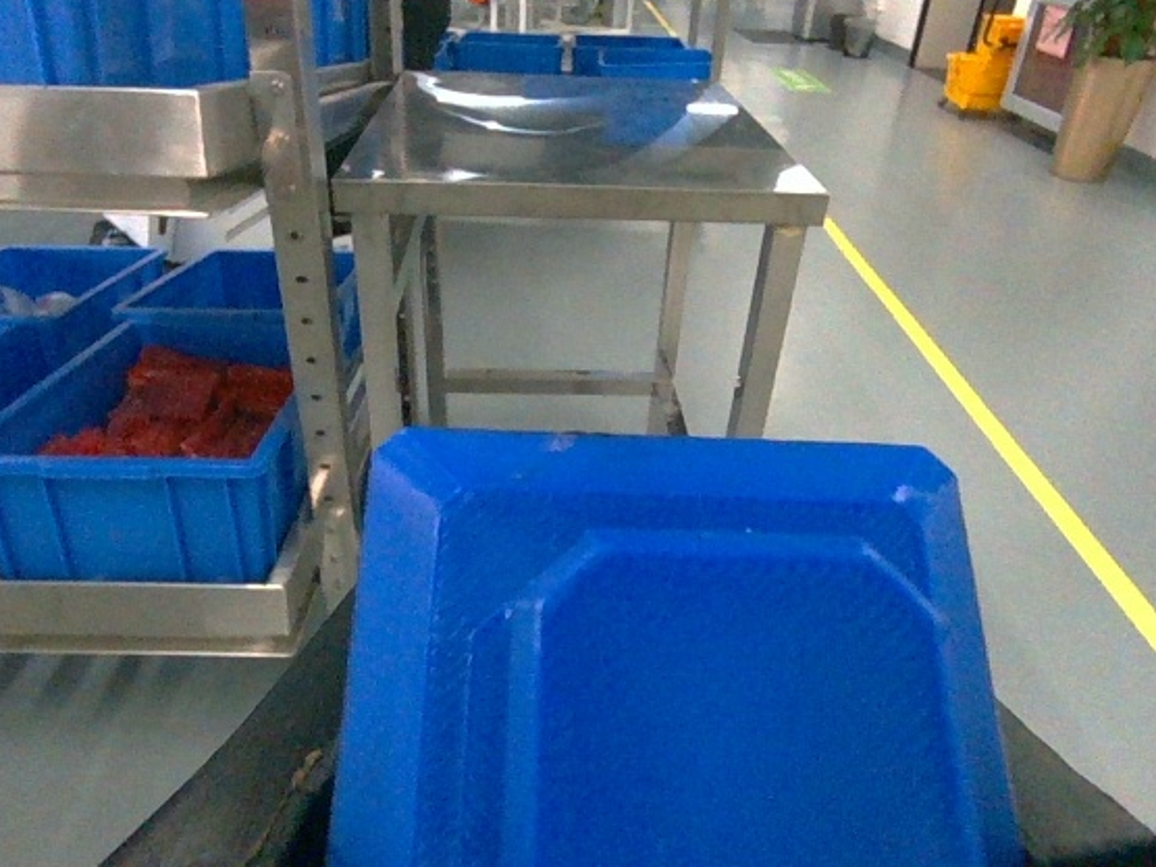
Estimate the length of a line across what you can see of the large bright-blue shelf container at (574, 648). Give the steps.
Real size ≈ 5.0 cm
Edge pixels: (352, 648), (984, 648)
Size in pixels = 984 − 352 = 632 px
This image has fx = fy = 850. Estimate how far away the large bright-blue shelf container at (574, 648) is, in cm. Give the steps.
Depth = focal length × real size / size in pixels = 850 × 5.0 / 632 = 6.7 cm
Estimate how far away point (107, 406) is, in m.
1.23
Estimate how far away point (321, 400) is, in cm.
98.6
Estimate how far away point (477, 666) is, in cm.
6.3
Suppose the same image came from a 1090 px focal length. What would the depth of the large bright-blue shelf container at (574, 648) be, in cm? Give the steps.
Depth = focal length × real size / size in pixels = 1090 × 5.0 / 632 = 8.6 cm
